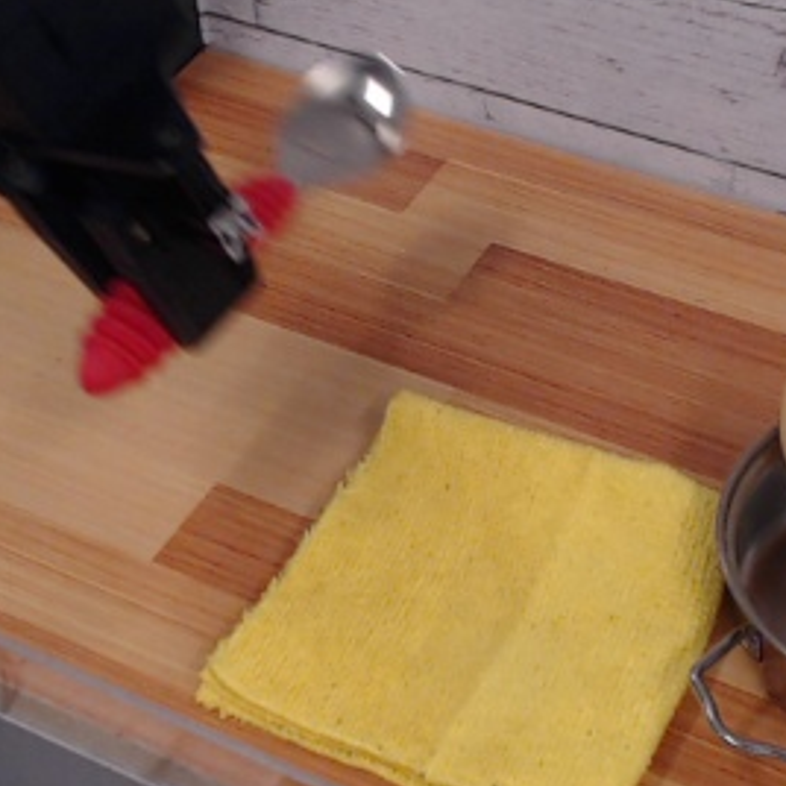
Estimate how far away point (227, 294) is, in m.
0.436
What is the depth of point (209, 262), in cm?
42.9
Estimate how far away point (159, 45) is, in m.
0.403
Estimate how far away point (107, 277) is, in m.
0.452
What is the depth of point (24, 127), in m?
0.396
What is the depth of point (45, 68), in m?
0.389
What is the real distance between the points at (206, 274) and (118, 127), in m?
0.053
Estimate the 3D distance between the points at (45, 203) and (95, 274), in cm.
2.4
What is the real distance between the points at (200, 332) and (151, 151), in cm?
6.4
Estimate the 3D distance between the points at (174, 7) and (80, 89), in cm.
3.0
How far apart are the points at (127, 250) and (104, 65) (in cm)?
4.1
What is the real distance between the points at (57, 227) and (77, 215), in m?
0.006
